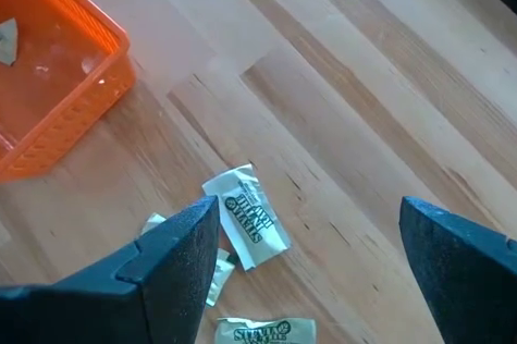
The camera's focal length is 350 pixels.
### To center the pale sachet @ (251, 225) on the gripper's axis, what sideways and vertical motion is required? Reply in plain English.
Shift 2.9 centimetres to the left and 6.9 centimetres down.

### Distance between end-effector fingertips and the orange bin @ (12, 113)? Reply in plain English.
23.2 centimetres from the fingertips.

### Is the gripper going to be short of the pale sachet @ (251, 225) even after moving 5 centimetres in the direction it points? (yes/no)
Yes.

